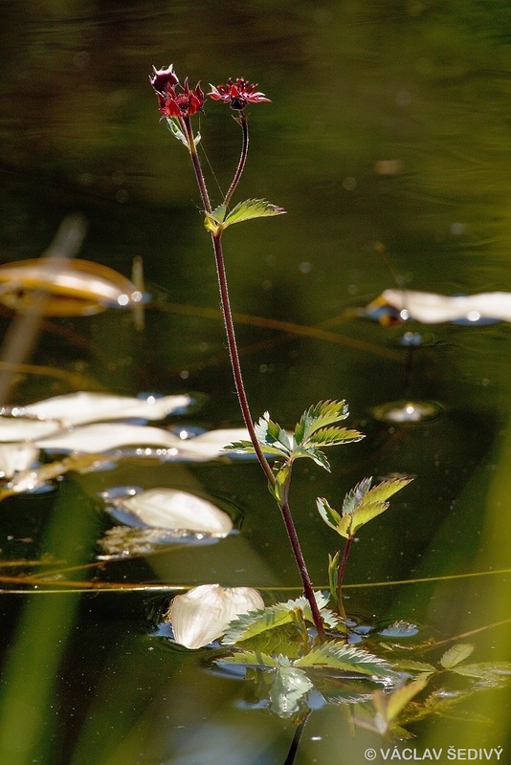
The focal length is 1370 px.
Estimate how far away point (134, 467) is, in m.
0.86
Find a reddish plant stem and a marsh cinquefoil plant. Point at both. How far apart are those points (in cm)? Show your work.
Reddish plant stem: at (235, 363), depth: about 65.0 cm
Marsh cinquefoil plant: at (270, 433), depth: about 65.6 cm
Offset across the image: about 3.7 cm
Depth offset = 65.6 - 65.0 = 0.6 cm
Straight-line distance = sqrt(offset across the image^2 + depth offset^2) = sqrt(3.7^2 + 0.6^2) = 3.7 cm
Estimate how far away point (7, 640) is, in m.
0.68
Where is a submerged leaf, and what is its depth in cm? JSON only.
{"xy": [277, 619], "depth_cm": 63.8}
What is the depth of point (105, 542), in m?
0.77
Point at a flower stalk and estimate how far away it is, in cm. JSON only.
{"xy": [184, 128], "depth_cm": 63.5}
